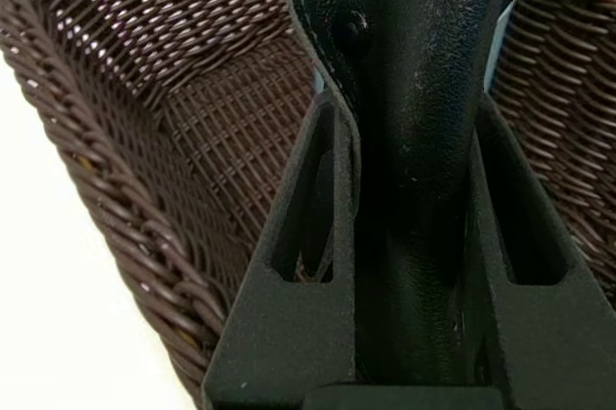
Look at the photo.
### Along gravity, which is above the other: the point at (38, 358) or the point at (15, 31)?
the point at (15, 31)

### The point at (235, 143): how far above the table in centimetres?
~1.6 centimeters

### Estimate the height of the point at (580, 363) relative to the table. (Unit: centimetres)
~17.0 centimeters

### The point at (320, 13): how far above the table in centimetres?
~18.4 centimeters

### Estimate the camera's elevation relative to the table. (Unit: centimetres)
~23.7 centimeters

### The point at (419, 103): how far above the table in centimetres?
~17.7 centimeters

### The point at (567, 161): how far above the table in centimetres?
~3.4 centimeters

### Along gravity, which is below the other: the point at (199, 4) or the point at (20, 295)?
the point at (20, 295)

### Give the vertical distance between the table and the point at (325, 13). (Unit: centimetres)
~18.4 centimeters

